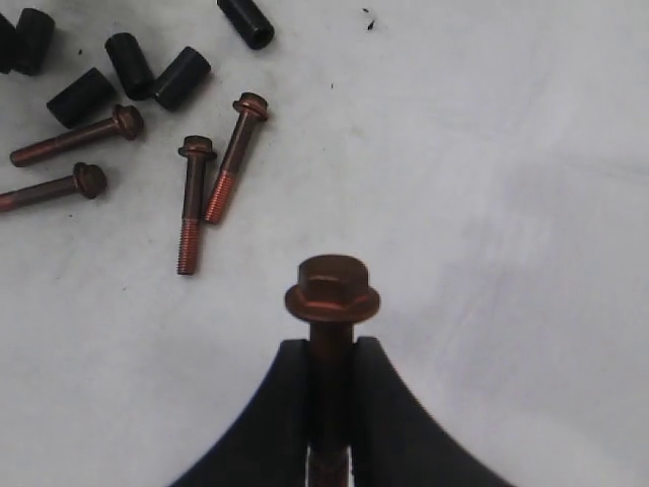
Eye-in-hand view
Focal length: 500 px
The actual distance between point x=104, y=246 and point x=470, y=383 is close to 20.0 cm.
Along the camera's viewing axis, point x=281, y=390 is 9.0 cm out.
In terms of distance to the camera, between point x=239, y=453 and point x=104, y=246 the larger belongs to point x=104, y=246.
In this image, the depth of point x=563, y=148 is roughly 26.7 cm.
Point x=470, y=383 sits 24.4 cm from the camera.
From the lens, point x=494, y=232 is about 25.9 cm away.
From where the picture was taken, point x=15, y=215 is about 26.8 cm away.
